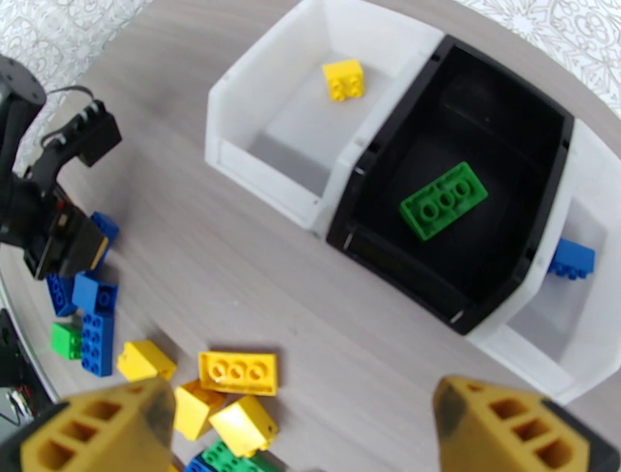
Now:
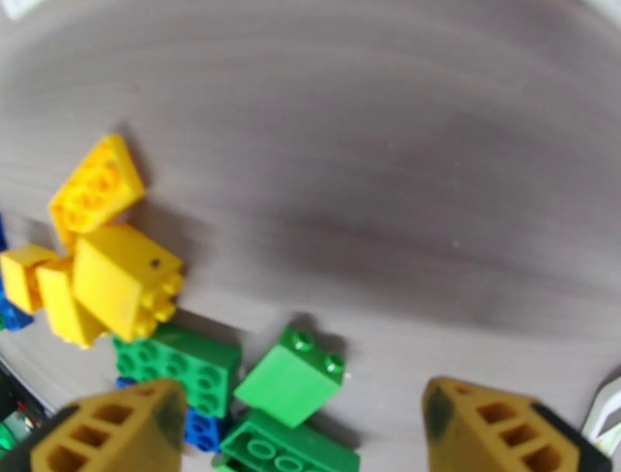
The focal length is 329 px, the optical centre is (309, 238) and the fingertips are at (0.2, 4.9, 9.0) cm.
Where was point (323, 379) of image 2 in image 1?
out of view
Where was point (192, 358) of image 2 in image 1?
[261, 471]
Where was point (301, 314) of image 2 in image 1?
out of view
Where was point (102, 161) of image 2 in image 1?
[257, 360]
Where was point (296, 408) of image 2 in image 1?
out of view
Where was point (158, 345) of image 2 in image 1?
[246, 461]
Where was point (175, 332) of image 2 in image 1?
[256, 457]
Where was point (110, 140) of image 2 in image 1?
[271, 357]
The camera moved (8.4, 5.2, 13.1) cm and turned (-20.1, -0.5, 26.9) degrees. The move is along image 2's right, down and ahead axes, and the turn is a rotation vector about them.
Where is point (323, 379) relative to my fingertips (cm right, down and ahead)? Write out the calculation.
In image 1: out of view, so can't triangulate
Depth by eye ≈ 11.6 cm
Right of the camera ≈ 0.5 cm
Down from the camera ≈ 5.4 cm
Offset = (right, down, depth) − fingertips = (0.5, 5.4, 11.6) − (0.2, 4.9, 9.0) = (0.3, 0.5, 2.6) cm
Would closing now pinch that exact spot? no
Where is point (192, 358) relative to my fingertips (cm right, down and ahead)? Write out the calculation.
In image 1: (261, 471)
Lens distortion: too large to triangulate
Depth by eye ≈ 12.4 cm
Right of the camera ≈ -4.9 cm
Down from the camera ≈ 5.0 cm
Offset = (right, down, depth) − fingertips = (-4.9, 5.0, 12.4) − (0.2, 4.9, 9.0) = (-5.1, 0.1, 3.4) cm
Would closing now pinch that exact spot? no
